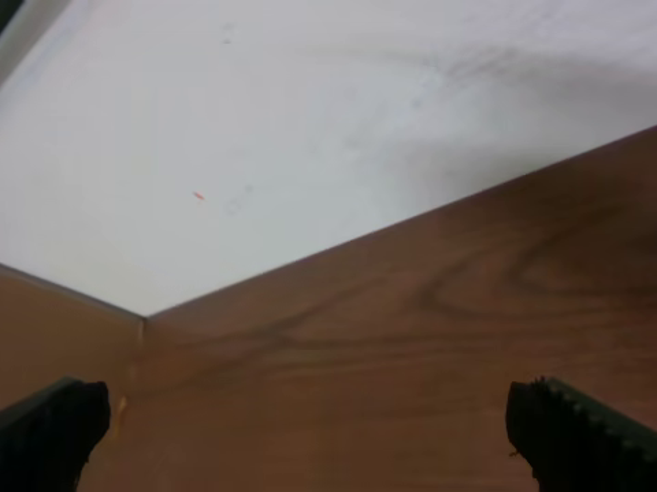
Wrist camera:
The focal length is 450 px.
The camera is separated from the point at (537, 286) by 387 millimetres.
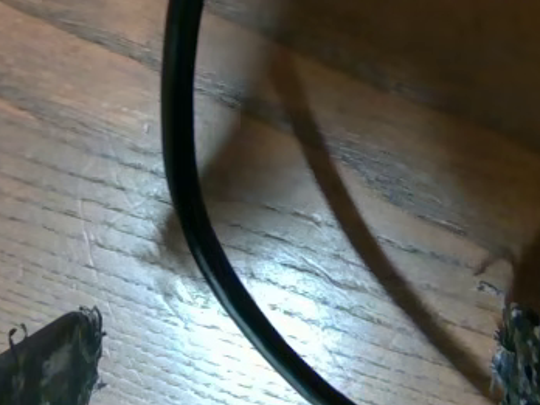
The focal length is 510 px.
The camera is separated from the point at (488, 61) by 83 millimetres.
